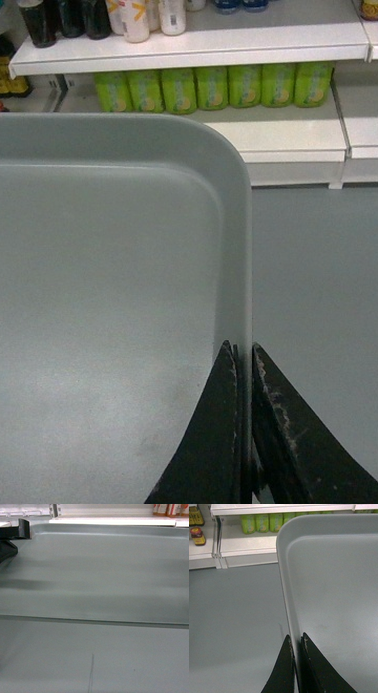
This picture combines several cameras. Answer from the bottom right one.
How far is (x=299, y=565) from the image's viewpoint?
0.447ft

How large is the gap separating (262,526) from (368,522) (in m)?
1.22

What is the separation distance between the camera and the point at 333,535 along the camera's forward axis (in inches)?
6.11

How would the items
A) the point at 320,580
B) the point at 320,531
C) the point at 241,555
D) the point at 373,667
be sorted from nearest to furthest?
the point at 373,667 → the point at 320,580 → the point at 320,531 → the point at 241,555

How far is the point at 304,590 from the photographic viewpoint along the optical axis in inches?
4.85

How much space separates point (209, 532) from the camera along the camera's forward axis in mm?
1276

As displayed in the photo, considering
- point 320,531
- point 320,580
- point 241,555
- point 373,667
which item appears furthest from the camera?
point 241,555

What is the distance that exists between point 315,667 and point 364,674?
0.144 ft

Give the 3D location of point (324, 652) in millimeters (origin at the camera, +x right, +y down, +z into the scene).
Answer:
(25, 33, 101)

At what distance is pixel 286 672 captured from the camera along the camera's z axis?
2.64 inches

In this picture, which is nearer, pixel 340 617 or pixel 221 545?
pixel 340 617

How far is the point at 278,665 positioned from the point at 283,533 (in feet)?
0.35

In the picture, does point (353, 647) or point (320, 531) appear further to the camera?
point (320, 531)

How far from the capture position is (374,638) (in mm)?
107

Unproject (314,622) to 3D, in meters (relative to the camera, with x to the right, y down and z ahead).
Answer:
(0.021, 0.016, 0.110)

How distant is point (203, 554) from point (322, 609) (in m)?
1.21

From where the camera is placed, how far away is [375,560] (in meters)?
0.14

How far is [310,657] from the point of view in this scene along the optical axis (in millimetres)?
76

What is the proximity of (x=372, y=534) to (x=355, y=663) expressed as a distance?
0.13m

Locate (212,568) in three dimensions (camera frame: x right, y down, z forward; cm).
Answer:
(-56.7, -24.3, 130.4)

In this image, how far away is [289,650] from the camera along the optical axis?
0.08m

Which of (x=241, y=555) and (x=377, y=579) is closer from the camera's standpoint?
(x=377, y=579)

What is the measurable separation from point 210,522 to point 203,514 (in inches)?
2.99
